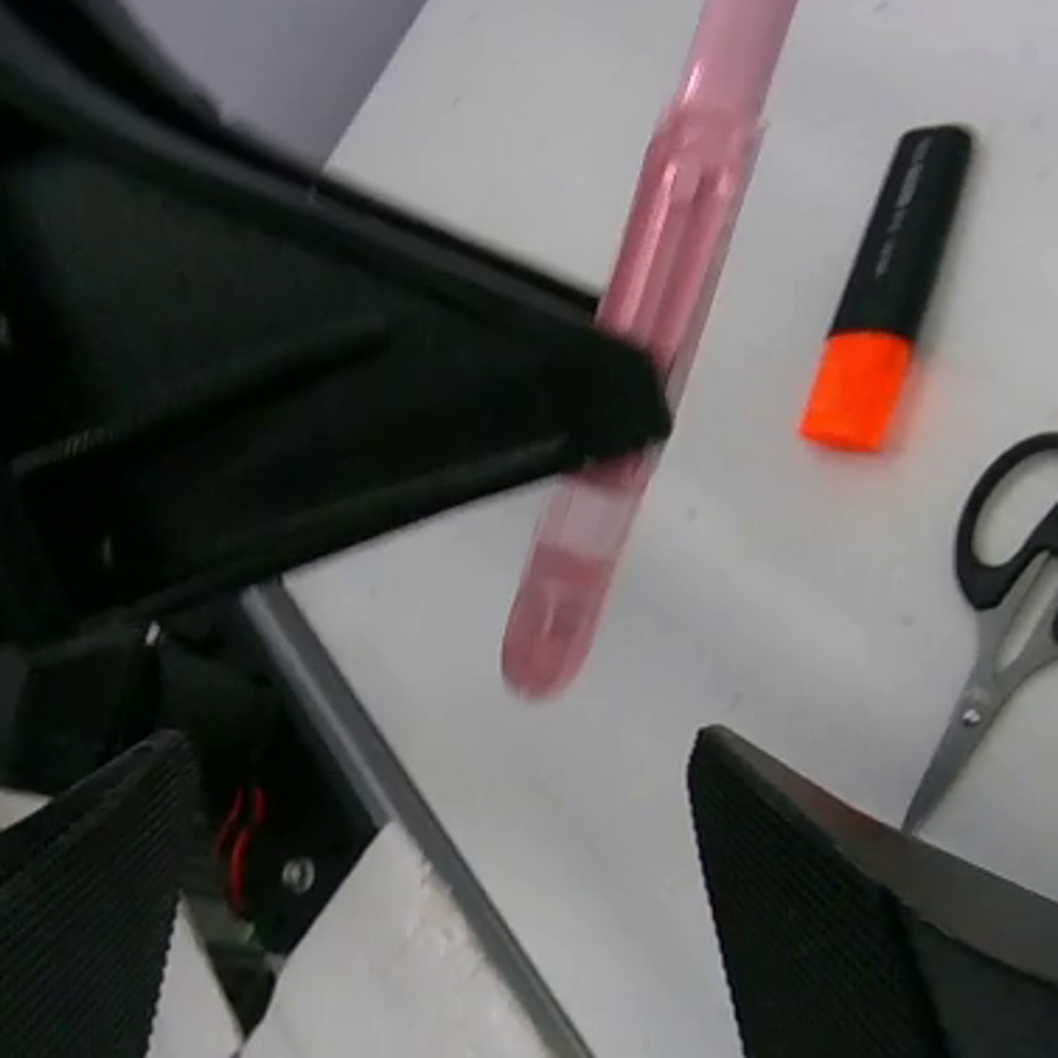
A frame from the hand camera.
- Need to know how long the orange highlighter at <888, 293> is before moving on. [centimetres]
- 10.5 centimetres.
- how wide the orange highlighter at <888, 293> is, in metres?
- 0.024 metres.
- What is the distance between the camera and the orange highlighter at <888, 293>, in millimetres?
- 329 millimetres.
